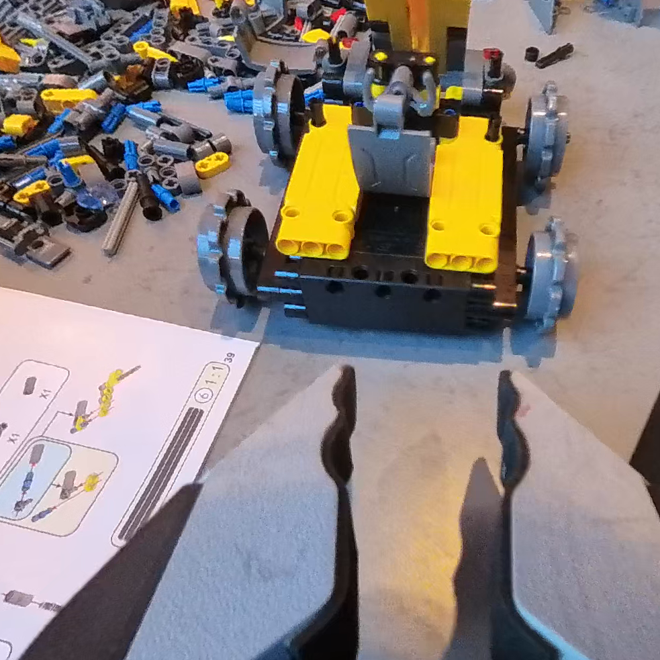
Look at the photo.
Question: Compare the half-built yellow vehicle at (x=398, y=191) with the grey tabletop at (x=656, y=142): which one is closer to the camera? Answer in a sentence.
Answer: Between the half-built yellow vehicle at (x=398, y=191) and the grey tabletop at (x=656, y=142), the one that comes first in depth is the half-built yellow vehicle.

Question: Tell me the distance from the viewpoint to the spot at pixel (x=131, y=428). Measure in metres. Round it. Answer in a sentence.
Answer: The range from the camera to the spot at pixel (x=131, y=428) is 0.19 metres.

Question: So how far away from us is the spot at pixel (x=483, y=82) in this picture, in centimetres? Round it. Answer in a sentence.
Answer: The spot at pixel (x=483, y=82) appears at a camera distance of 23 centimetres.

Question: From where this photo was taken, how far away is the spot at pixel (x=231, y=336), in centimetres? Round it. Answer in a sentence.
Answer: The spot at pixel (x=231, y=336) sits 21 centimetres from the camera.

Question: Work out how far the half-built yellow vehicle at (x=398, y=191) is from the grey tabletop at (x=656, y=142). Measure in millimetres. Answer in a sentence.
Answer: Taking depth into account, the half-built yellow vehicle at (x=398, y=191) and the grey tabletop at (x=656, y=142) are 161 millimetres apart.

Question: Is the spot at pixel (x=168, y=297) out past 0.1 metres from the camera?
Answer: yes

